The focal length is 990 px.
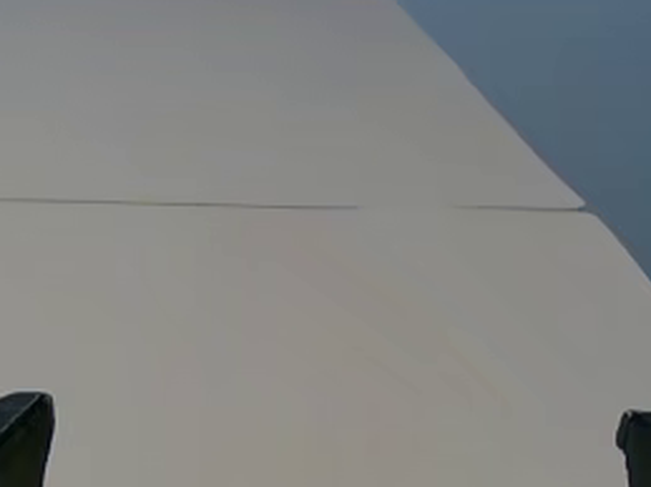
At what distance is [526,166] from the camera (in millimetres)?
581

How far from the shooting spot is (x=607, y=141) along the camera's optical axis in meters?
1.364

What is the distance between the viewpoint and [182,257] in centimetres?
44.9

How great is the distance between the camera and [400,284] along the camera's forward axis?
440mm

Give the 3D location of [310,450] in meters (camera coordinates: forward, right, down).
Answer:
(0.320, -0.005, 0.068)

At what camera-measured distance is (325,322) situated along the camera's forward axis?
0.403m

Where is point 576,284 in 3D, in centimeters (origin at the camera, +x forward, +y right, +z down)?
(45.0, 11.2, 2.0)

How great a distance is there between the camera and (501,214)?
0.520 m

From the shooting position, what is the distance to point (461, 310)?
1.388ft

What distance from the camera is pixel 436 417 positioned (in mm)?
344

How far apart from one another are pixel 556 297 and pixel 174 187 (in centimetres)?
20.6

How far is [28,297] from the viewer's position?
40.5 cm

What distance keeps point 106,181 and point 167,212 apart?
0.162 ft

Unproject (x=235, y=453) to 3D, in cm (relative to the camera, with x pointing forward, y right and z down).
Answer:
(31.5, -2.9, 6.8)
